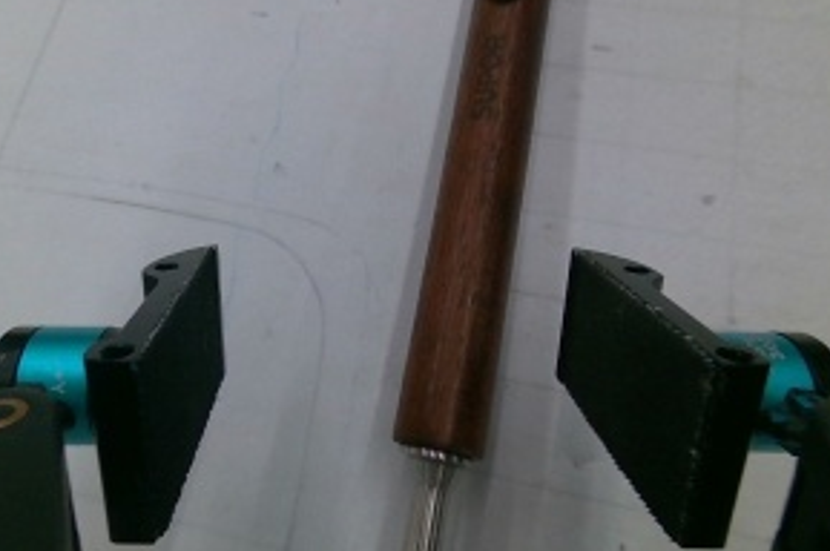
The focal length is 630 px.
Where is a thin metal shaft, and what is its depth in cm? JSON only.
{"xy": [423, 540], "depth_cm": 12.4}
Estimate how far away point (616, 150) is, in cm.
14.4
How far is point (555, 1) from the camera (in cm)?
15.7
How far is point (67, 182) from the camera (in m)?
0.161
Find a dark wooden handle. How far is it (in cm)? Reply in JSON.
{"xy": [446, 408], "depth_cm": 11.3}
